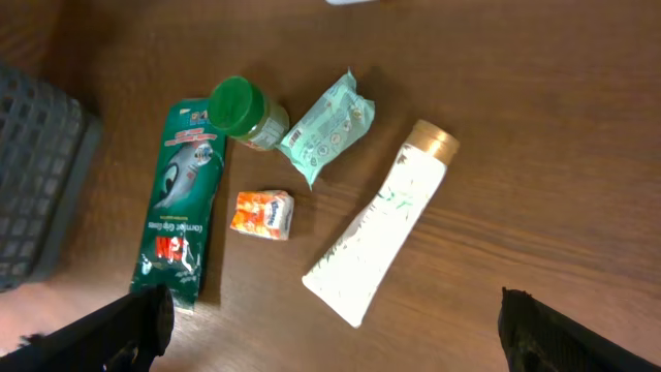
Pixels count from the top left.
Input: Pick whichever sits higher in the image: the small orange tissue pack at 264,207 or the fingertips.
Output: The small orange tissue pack at 264,207
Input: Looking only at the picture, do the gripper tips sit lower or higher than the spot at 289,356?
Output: Higher
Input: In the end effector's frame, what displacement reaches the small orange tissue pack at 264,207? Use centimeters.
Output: Left 7.7 cm, down 12.0 cm, forward 28.2 cm
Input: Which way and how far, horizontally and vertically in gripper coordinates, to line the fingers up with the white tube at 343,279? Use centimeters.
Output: Right 1.5 cm, down 15.8 cm
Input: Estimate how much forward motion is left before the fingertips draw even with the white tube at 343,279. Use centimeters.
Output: 19.9 cm
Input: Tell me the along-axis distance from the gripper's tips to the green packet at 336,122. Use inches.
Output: 11.9 in
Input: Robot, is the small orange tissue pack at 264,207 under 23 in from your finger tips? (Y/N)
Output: Y
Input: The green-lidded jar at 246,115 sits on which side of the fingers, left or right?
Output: Left
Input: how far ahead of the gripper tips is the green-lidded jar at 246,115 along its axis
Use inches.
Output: 11.7 in
